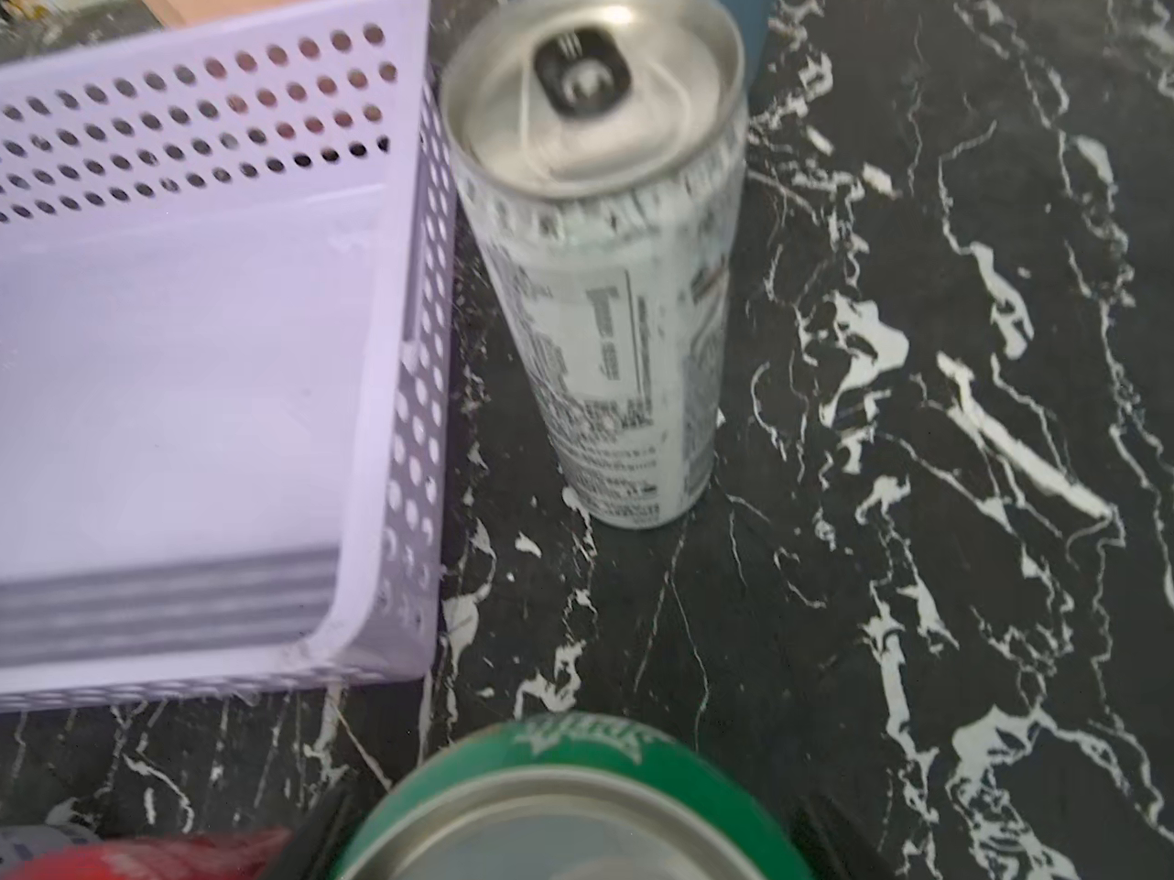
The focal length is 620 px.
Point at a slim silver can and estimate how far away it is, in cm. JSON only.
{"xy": [594, 85], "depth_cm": 11.2}
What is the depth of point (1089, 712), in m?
0.186
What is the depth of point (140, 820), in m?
0.218
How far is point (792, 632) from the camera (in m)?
0.208
